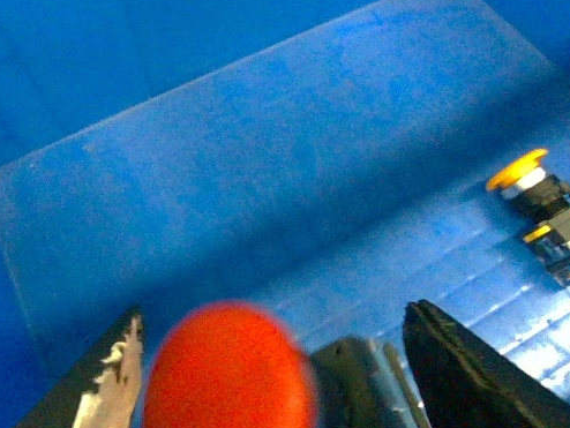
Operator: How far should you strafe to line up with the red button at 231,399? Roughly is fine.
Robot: Left: 0.01 m.
